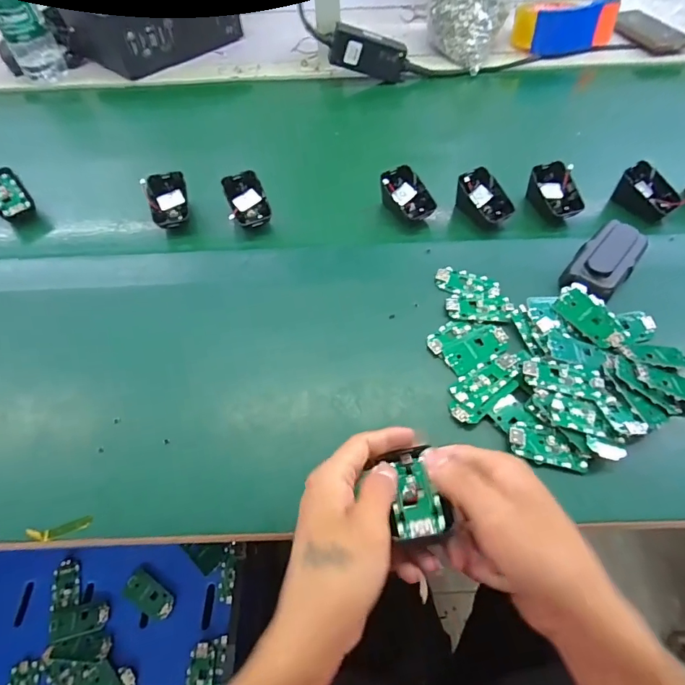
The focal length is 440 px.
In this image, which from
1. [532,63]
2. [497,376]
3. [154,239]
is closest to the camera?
[497,376]

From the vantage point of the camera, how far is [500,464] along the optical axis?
0.279 metres

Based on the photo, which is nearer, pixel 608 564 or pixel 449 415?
pixel 449 415

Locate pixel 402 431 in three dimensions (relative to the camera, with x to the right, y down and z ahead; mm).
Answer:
(43, 63, 315)

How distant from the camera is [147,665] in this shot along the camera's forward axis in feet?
1.565

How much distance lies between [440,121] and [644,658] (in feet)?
2.479

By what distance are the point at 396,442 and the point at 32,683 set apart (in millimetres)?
500

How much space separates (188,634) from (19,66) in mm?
874

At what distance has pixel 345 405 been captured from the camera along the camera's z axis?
0.388 m

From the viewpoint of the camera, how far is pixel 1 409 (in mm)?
390

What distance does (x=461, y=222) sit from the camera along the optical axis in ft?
1.721

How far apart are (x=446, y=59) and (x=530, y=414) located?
642 millimetres

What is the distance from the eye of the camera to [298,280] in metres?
0.478

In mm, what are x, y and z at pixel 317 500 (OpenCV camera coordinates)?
(-15, 94, 262)

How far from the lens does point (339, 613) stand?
8.95 inches

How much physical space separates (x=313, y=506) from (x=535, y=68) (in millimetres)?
845

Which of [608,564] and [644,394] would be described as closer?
[644,394]

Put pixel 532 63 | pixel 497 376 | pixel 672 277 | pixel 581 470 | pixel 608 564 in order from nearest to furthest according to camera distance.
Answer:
pixel 581 470 → pixel 497 376 → pixel 672 277 → pixel 532 63 → pixel 608 564

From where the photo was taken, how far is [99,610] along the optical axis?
50.5 centimetres

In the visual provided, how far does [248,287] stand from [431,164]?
1.561ft

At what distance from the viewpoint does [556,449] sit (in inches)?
14.15

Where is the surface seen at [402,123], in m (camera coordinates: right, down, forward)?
(0.103, -0.372, 0.749)

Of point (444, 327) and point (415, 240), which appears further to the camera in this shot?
point (415, 240)
